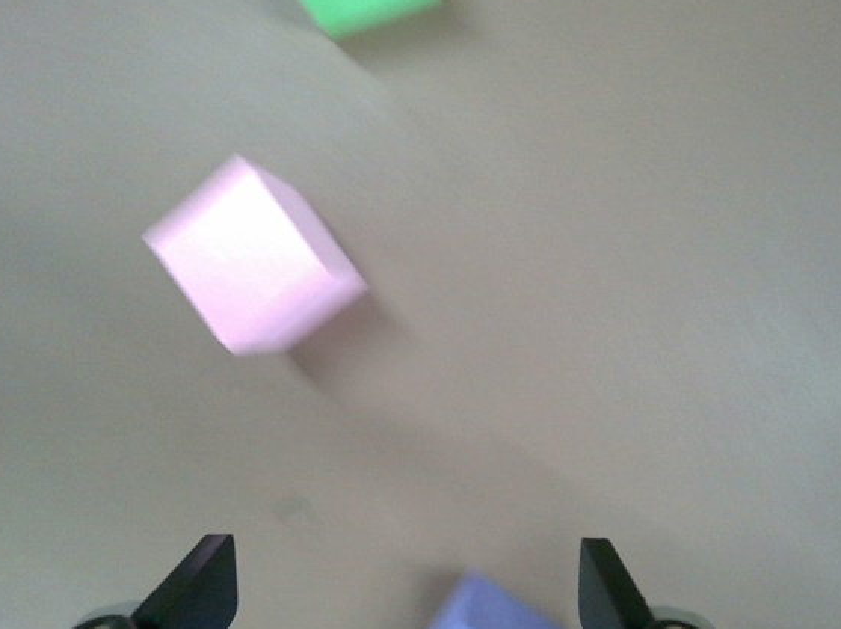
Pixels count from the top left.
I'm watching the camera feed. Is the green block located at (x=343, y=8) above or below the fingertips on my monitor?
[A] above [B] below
A

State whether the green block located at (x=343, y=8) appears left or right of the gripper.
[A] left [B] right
A

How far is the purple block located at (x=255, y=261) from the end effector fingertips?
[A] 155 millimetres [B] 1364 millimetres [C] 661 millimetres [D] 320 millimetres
A

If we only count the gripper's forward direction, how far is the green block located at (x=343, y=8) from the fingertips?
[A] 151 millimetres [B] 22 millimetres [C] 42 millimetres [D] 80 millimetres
A

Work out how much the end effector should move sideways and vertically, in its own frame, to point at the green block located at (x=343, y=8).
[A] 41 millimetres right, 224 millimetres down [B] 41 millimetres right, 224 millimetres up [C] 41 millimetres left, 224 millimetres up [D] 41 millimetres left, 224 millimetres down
C

